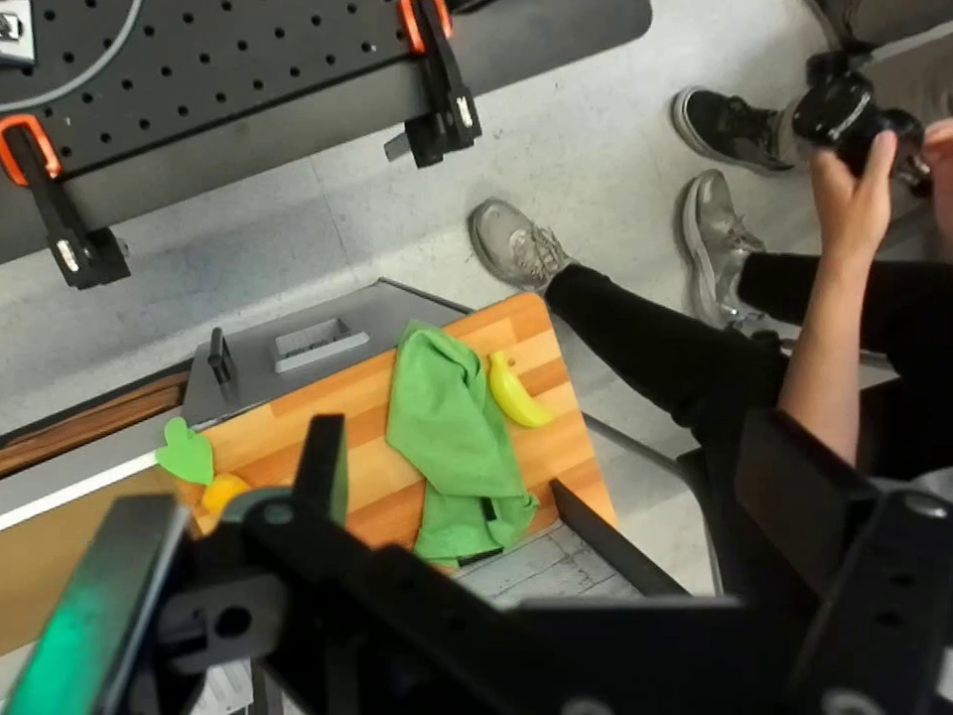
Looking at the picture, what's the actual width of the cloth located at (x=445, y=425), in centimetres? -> Close to 10.9 cm.
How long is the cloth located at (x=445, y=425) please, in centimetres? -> Best guess, 25.1 cm.
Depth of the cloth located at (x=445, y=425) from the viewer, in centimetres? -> Roughly 71.6 cm from the viewpoint.
